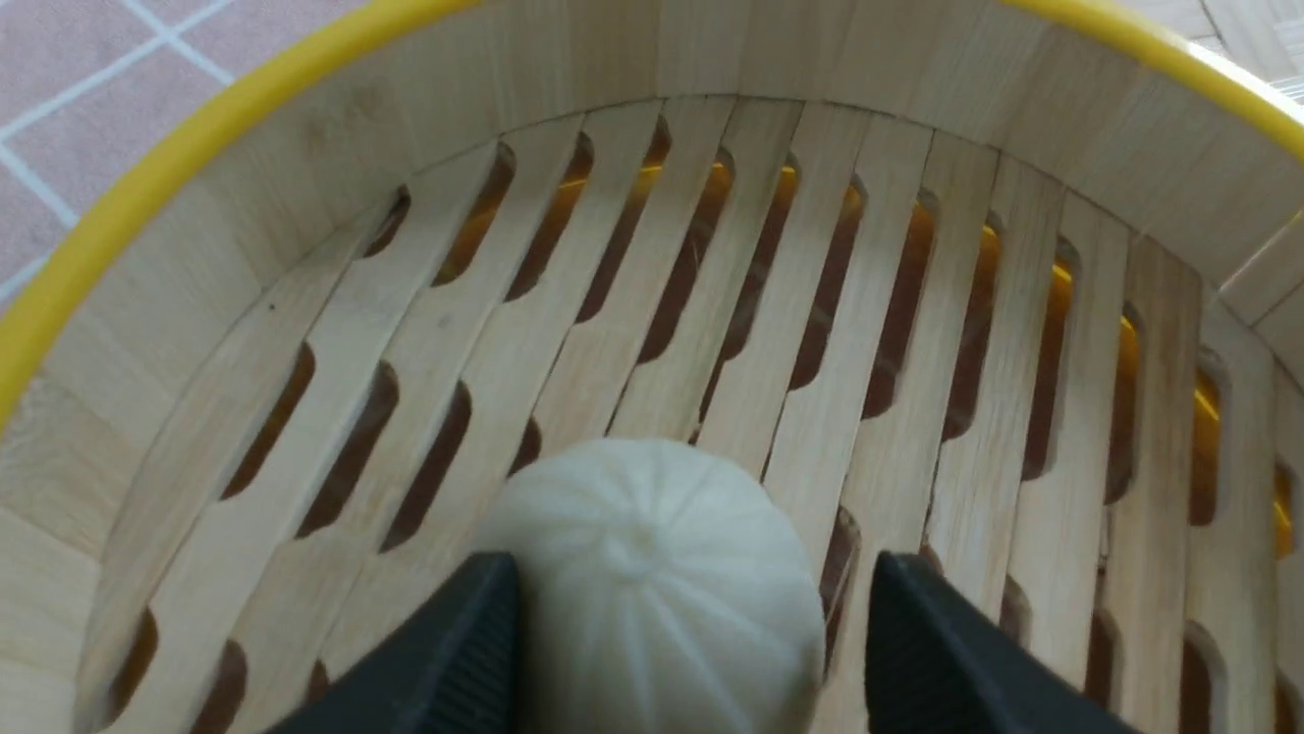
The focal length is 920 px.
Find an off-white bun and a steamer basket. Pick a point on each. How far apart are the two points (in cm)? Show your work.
Off-white bun: pixel (653, 551), depth ≈ 11.1 cm
Steamer basket: pixel (123, 234), depth ≈ 12.8 cm
Offset across the image ≈ 8.4 cm
Depth offset = 12.8 - 11.1 = 1.7 cm
Straight-line distance = √(offset across the image² + depth offset²) = √(8.4² + 1.7²) = 8.6 cm
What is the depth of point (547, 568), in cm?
11.4
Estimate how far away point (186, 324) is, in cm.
14.4
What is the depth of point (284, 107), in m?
0.141
